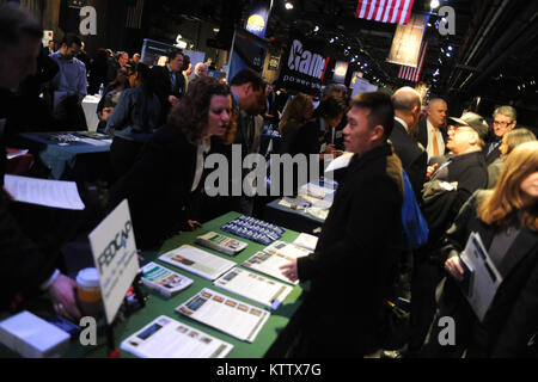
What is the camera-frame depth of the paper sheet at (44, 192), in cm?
155.2
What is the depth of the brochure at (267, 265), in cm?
211.7
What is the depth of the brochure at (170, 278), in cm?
169.7
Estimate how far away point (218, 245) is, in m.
2.25
